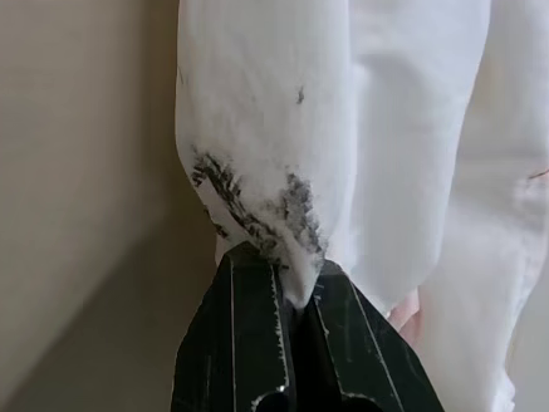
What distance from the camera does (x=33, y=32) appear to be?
70mm

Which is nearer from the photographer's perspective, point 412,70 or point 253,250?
point 253,250

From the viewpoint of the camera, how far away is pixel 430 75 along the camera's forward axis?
0.112m

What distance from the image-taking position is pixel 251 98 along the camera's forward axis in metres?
0.070

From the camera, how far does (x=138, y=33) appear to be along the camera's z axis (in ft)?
0.269

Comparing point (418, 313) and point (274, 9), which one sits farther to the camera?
point (418, 313)

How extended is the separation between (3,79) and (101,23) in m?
0.018

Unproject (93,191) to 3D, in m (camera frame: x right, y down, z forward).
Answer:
(-0.030, -0.002, 0.081)

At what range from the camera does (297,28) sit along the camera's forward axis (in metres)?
0.073

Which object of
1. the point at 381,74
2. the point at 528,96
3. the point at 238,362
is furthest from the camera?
the point at 528,96

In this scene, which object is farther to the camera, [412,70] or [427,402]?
[412,70]

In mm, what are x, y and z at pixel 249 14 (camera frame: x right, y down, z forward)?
(-4, -27, 72)

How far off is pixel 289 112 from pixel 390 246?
5.1cm

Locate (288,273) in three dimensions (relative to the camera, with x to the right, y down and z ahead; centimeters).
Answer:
(0.2, 1.0, 7.1)

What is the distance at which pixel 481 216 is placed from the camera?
0.529ft

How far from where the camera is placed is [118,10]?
3.11 inches

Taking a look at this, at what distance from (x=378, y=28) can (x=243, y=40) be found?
0.132 ft

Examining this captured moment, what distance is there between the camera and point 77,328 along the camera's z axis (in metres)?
0.082

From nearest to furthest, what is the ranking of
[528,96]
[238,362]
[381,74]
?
1. [238,362]
2. [381,74]
3. [528,96]

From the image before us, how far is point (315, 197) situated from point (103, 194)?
3.6 cm

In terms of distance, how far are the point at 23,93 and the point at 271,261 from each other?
0.043m

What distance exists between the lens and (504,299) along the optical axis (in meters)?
0.159

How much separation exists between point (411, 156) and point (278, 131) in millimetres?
49
